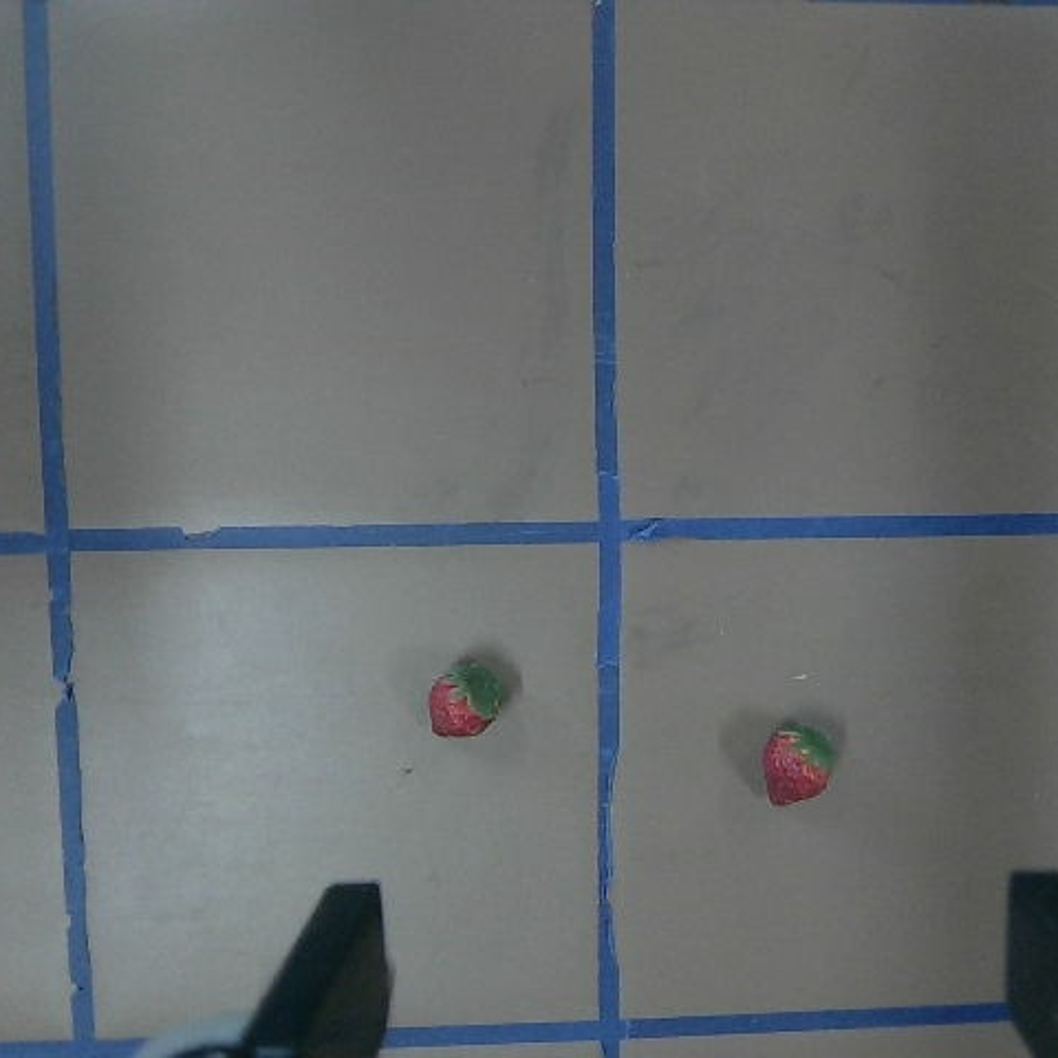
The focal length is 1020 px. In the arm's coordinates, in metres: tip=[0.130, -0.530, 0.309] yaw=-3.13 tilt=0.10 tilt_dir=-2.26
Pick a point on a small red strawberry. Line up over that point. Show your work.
Small red strawberry: at (796, 759)
Spot straight below the gripper: (601, 642)
Gap right in the picture ≈ 0.085 m
Gap up in the picture ≈ -0.051 m
Picture right, in the arm's axes = (cos(yaw), sin(yaw)) = (cos(-3.13), sin(-3.13)) = (-1.000, -0.012)
Picture up, in the arm's axes = (-sin(yaw), cos(yaw)) = (0.012, -1.000)
Move = gap right × picture right + gap up × picture up = 0.085 × (-1.000, -0.012) + (-0.051) × (0.012, -1.000) = (-0.086, 0.050) m
Target = tip + move = (0.130, -0.530) + (-0.086, 0.050) = (0.044, -0.480) m
Length of the move = √((-0.086)² + 0.050²) = 0.099 m
Lined up before the move (within 0.02 m)? 0.099 ≥ 0.02, so no
